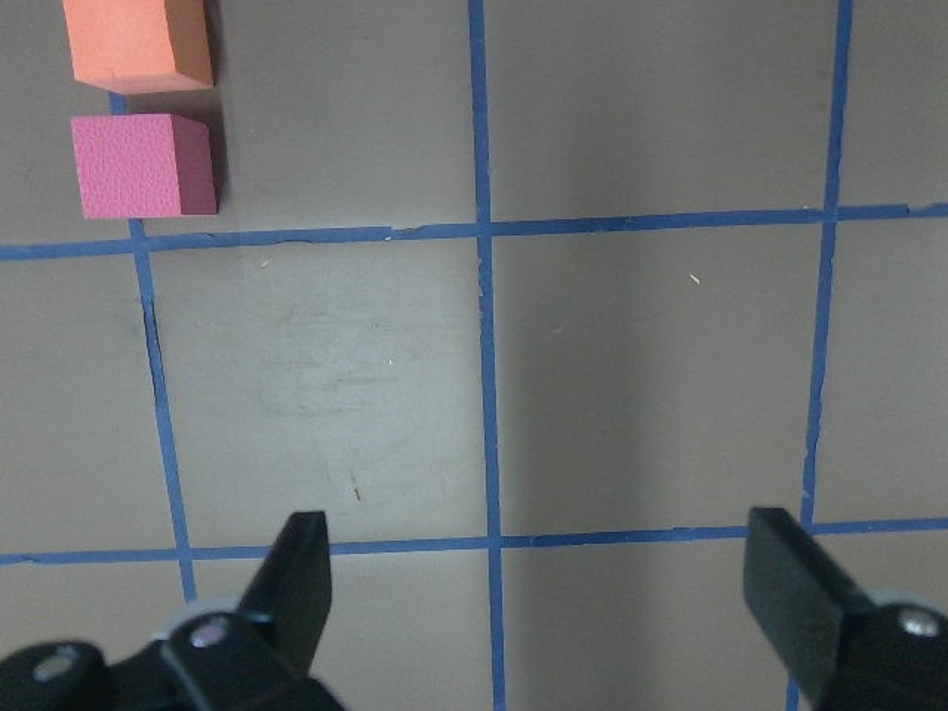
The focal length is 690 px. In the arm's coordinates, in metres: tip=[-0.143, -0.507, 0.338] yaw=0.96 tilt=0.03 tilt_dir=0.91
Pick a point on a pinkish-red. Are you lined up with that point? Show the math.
Pinkish-red: pixel (142, 165)
Going straight down, the gripper lands at: (501, 308)
Offset right in the picture ≈ -0.214 m
Offset up in the picture ≈ 0.100 m
Picture right, in the arm's axes = (cos(yaw), sin(yaw)) = (cos(0.96), sin(0.96)) = (0.574, 0.819)
Picture up, in the arm's axes = (-sin(yaw), cos(yaw)) = (-0.819, 0.574)
Move = offset right × picture right + offset up × picture up = -0.214 × (0.574, 0.819) + 0.100 × (-0.819, 0.574) = (-0.205, -0.118) m
Target = tip + move = (-0.143, -0.507) + (-0.205, -0.118) = (-0.348, -0.625) m
Length of the move = √((-0.205)² + (-0.118)²) = 0.237 m
Lined up (within 0.02 m)? 0.237 ≥ 0.02, so no
